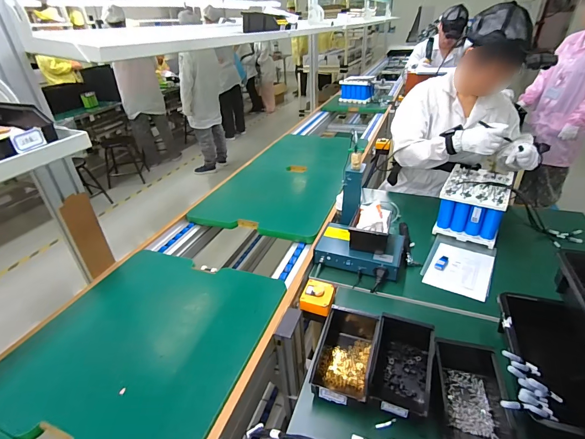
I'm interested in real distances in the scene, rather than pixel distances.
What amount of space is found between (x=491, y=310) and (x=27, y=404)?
98.0 cm

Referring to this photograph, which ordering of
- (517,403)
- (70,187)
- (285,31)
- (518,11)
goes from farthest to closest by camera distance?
(285,31)
(518,11)
(70,187)
(517,403)

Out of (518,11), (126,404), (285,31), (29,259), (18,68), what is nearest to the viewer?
(126,404)

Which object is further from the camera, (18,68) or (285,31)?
(285,31)

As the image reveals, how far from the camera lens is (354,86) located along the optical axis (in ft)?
8.164

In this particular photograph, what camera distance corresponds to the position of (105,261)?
35.62 inches

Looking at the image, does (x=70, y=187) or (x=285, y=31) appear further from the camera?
(x=285, y=31)

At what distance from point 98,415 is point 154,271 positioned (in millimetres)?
392

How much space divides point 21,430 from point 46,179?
1.617 feet

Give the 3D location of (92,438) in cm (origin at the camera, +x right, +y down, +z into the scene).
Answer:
(-33.7, 36.8, 54.0)

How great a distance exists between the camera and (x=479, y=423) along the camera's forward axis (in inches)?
21.77

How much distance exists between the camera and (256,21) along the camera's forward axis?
1.265 metres

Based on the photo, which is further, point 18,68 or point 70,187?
point 70,187

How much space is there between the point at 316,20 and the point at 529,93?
1552mm

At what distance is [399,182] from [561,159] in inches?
66.30

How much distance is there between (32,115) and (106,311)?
0.452 m

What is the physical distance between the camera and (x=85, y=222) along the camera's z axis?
830 mm

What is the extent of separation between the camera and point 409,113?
115.7 centimetres

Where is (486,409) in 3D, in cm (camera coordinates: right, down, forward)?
(34.7, 34.0, 57.5)

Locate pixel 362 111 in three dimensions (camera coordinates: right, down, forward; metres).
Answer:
(0.536, -0.828, 2.468)

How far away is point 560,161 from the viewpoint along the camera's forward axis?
7.315 feet

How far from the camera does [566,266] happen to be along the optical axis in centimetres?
64.6

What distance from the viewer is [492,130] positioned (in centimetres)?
95.1
